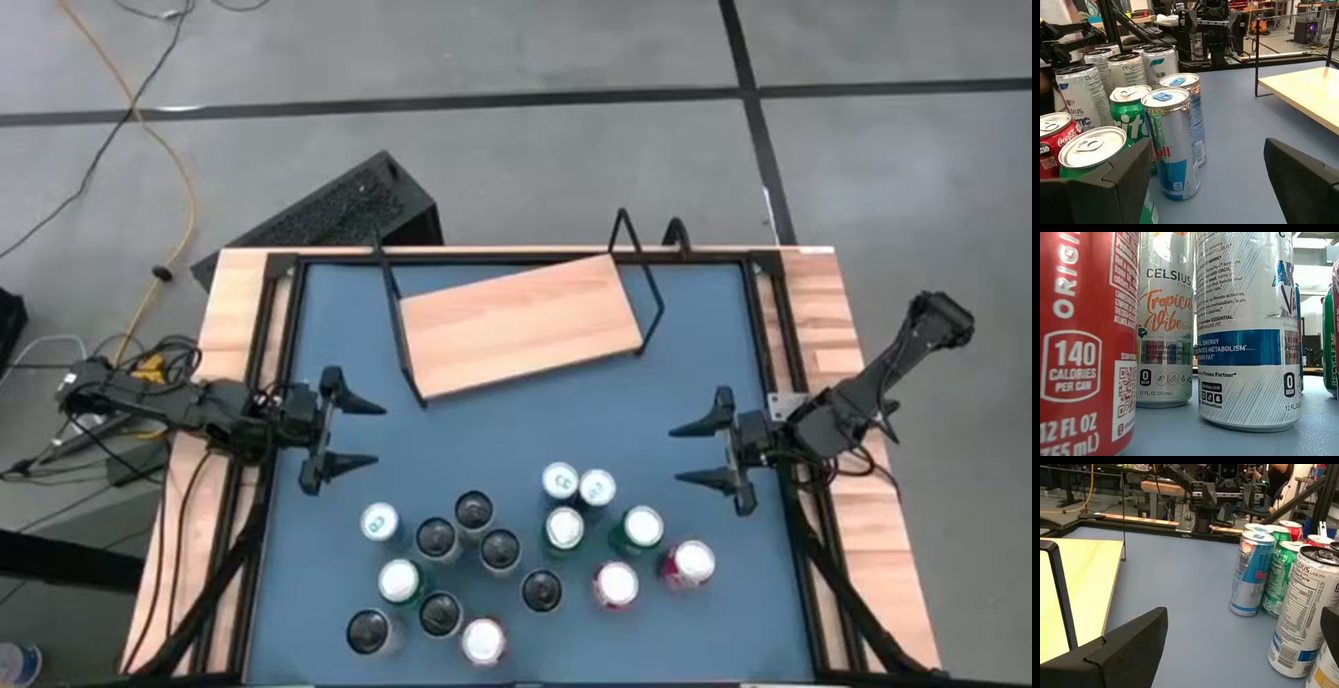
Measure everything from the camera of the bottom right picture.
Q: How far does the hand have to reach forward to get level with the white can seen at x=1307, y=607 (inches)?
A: 4.7 inches.
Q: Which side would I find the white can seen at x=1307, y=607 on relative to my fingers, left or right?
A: Right.
